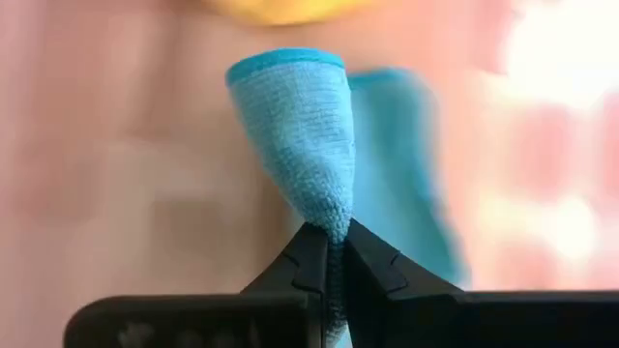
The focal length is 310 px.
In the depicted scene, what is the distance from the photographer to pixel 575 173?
24.4 centimetres

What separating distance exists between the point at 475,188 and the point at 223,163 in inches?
6.91

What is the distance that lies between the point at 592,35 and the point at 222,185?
12.18 inches

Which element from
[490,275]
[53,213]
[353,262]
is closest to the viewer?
[353,262]

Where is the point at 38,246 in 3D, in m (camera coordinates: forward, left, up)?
(0.168, 0.146, -0.039)

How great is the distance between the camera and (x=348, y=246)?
0.08 meters

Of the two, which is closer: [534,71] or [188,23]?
[188,23]

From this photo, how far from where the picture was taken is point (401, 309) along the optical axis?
0.05 m

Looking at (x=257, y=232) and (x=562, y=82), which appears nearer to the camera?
(x=257, y=232)

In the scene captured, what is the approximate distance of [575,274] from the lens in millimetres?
243

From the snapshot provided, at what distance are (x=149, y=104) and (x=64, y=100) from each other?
44mm

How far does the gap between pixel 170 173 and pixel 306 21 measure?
0.13 m

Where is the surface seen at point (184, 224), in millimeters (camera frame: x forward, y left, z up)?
(184, 73, -29)

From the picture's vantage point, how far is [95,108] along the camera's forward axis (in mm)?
175

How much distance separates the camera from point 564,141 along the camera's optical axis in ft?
0.80

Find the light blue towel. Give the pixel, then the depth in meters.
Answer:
[301, 126], 0.104 meters

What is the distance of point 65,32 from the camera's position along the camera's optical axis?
0.566 ft

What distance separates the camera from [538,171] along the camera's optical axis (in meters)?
0.24
